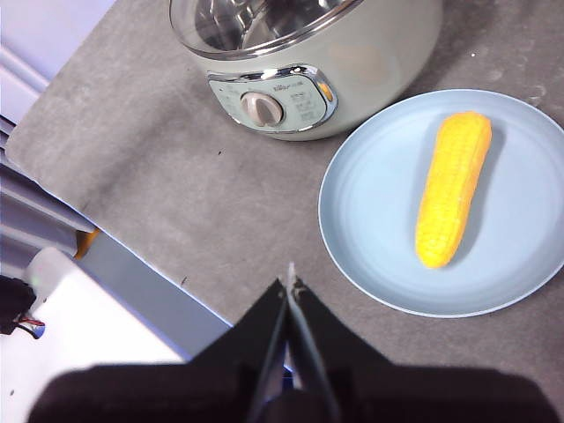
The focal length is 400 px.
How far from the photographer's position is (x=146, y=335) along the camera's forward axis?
41.9 cm

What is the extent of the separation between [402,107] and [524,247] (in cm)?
15.9

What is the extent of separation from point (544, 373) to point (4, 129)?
5.034 feet

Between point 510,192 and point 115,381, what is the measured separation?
33.0 centimetres

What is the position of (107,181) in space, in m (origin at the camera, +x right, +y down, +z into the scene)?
(-0.247, -0.040, 0.544)

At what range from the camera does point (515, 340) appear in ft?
0.900

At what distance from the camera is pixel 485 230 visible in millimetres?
311

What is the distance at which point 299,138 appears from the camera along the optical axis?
402mm

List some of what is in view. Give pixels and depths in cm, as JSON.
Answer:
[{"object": "yellow corn", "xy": [454, 187], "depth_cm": 29.9}, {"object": "light-blue plate", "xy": [370, 176], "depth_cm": 37.4}, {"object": "sage-green steamer", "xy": [352, 53], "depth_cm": 31.7}]

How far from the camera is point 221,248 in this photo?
0.415 metres

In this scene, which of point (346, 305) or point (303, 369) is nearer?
point (303, 369)

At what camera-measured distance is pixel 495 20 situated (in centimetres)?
39.7

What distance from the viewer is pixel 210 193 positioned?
45.6cm

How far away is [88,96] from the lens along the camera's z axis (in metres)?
0.667

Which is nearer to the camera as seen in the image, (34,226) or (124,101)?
(124,101)

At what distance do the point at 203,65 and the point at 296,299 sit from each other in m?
0.301

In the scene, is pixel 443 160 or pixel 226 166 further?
pixel 226 166

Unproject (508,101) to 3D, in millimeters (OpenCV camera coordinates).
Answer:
(180, -89, 329)
